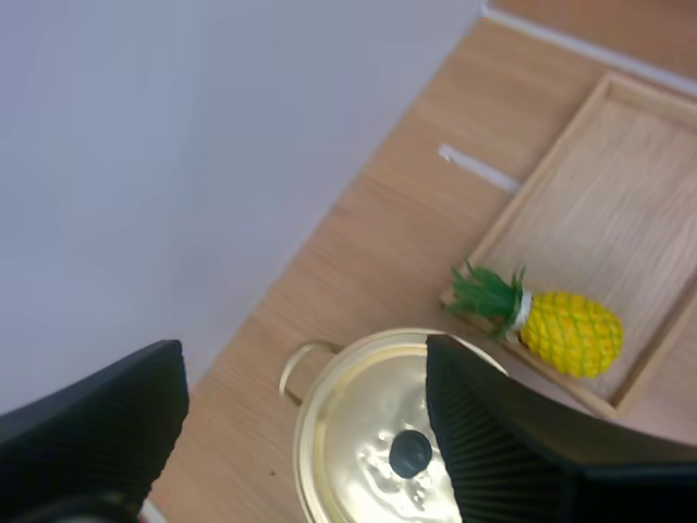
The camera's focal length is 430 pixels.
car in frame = no
the spot at pixel x=414, y=62 range from camera = 16 in
the pot at x=358, y=435 depth (from camera) = 12 in
the spot at pixel x=178, y=493 distance from lens = 15 in
